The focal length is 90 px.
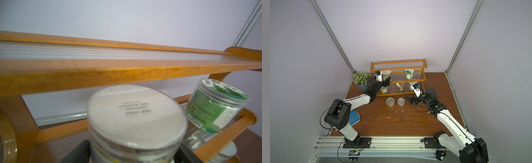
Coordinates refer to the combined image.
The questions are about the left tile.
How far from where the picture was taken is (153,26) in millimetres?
346

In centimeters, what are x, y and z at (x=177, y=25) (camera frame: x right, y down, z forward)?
(17.9, -19.8, 37.7)

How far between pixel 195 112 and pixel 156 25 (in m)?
0.293

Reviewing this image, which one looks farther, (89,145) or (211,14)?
(211,14)

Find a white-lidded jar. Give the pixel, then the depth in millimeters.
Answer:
[135, 117], 76 millimeters

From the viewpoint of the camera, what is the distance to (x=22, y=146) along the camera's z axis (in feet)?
0.351

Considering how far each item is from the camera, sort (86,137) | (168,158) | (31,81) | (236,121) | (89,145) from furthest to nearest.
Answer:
(236,121)
(86,137)
(89,145)
(168,158)
(31,81)

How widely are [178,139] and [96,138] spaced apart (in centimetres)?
6.1

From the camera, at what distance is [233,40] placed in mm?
520

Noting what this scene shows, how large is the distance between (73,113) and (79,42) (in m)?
0.374

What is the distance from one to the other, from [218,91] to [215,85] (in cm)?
2.6

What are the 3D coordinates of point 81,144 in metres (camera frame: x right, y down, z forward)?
(-0.045, 0.054, 0.081)

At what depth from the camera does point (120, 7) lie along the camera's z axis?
0.290 m

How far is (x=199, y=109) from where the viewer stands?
0.197m

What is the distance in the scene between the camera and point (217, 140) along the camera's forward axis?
6.96 inches

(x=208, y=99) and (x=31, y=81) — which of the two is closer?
(x=31, y=81)

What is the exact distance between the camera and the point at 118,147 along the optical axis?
61 mm

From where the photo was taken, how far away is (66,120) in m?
0.361
